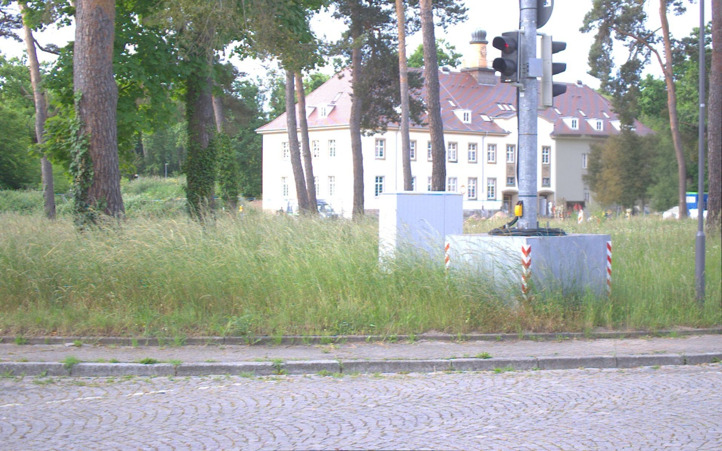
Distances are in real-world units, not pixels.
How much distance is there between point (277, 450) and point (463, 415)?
1938mm

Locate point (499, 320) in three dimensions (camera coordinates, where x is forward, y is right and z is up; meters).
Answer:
(14.21, 1.55, -1.09)

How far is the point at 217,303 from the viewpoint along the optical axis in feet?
46.5

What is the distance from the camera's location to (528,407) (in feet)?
32.4

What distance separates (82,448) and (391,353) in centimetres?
549

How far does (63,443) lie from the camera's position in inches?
329

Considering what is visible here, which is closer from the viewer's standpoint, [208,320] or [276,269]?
[208,320]

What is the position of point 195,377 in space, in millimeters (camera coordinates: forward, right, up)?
(12198, -1547, -1471)

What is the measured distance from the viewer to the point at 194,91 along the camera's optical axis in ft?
94.9

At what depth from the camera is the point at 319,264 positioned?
15106 millimetres

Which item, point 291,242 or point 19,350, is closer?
point 19,350

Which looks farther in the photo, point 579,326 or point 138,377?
point 579,326

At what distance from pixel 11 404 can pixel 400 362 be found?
3.85 m

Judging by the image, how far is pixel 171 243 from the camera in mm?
14971

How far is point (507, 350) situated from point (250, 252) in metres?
3.22

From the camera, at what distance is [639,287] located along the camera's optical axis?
15.2 meters

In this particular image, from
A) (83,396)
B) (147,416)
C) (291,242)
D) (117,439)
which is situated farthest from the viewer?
(291,242)

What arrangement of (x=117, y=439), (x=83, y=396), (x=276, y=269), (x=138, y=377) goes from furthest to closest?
(x=276, y=269), (x=138, y=377), (x=83, y=396), (x=117, y=439)

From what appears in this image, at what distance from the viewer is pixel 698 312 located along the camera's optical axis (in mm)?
15036

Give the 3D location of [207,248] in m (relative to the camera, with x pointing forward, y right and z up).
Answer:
(14.53, -1.71, -0.31)

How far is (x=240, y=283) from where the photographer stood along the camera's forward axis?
1452 centimetres

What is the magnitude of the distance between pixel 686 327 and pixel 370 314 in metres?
3.62

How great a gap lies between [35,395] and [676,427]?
5454 millimetres
